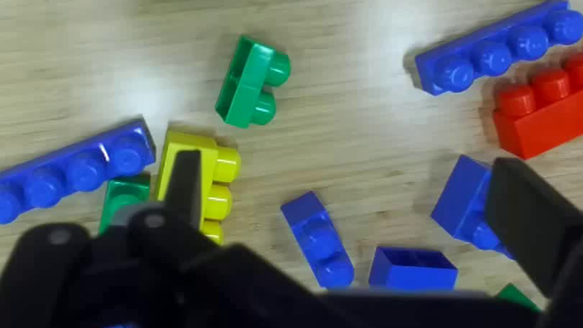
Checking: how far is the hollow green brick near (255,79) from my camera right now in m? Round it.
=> 0.39
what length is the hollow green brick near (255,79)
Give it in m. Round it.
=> 0.06
